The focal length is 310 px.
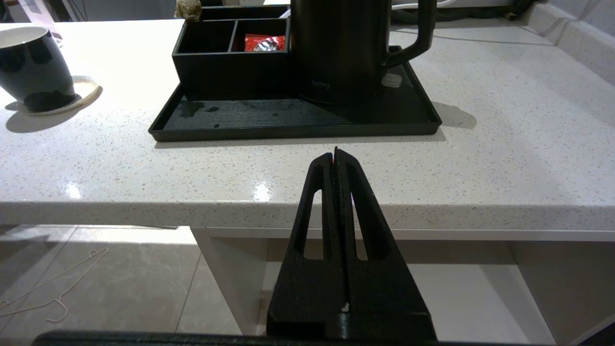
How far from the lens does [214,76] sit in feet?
1.401

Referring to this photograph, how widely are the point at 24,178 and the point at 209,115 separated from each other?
0.203m

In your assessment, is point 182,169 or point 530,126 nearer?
point 182,169

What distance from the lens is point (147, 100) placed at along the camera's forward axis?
42.5cm

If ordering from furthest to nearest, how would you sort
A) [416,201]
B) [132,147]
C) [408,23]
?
[408,23] > [132,147] > [416,201]

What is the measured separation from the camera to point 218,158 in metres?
0.333

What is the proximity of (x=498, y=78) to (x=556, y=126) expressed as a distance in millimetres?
121

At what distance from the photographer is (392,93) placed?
41.3 cm

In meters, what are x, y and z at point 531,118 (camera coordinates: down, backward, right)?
(-0.071, -0.383, 0.277)

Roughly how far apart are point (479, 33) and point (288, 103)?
0.423 m

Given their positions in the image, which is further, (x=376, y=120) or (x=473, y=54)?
(x=473, y=54)

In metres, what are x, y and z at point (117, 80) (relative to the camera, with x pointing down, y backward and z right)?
(-0.146, -0.471, -0.295)

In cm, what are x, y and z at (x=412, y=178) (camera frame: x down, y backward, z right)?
(0.3, -30.5, 10.1)

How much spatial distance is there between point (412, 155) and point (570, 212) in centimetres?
15.3

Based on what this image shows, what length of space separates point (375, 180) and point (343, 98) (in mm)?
144

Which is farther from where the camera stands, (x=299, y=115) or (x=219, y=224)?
(x=299, y=115)

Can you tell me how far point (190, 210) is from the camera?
0.292 m

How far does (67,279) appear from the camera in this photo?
1.136 meters

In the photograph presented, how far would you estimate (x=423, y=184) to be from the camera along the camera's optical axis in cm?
30.0

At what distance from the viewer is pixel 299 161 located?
0.325m

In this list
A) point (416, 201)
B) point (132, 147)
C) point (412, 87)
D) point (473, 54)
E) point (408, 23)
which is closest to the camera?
point (416, 201)

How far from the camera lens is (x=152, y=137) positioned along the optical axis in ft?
1.198

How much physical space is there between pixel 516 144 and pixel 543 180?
0.055m
